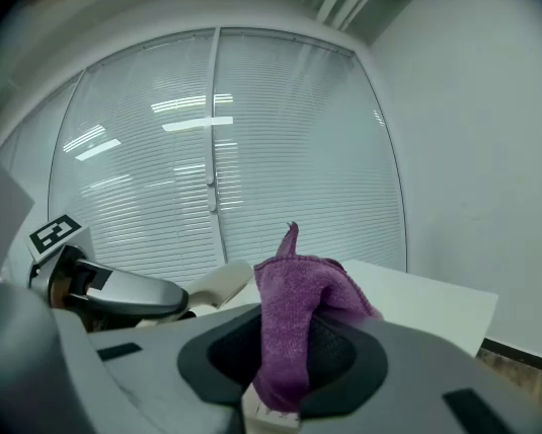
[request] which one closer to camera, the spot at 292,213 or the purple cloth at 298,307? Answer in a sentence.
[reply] Comparing the spot at 292,213 with the purple cloth at 298,307, the nearer to the camera is the purple cloth at 298,307.
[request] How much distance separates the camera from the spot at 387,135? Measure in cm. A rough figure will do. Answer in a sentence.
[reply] The z-distance from the camera to the spot at 387,135 is 83 cm.
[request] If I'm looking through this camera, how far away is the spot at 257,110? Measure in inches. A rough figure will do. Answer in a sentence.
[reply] From the viewpoint of this photo, the spot at 257,110 is 27 in away.
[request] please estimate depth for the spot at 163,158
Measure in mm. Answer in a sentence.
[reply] From where the picture was taken, the spot at 163,158 is about 583 mm away.
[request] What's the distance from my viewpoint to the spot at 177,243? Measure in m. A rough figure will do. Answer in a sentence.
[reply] Relative to the camera, the spot at 177,243 sits at a depth of 0.58 m.
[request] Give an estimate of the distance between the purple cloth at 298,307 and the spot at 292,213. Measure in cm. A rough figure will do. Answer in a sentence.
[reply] The Euclidean distance from the purple cloth at 298,307 to the spot at 292,213 measures 61 cm.
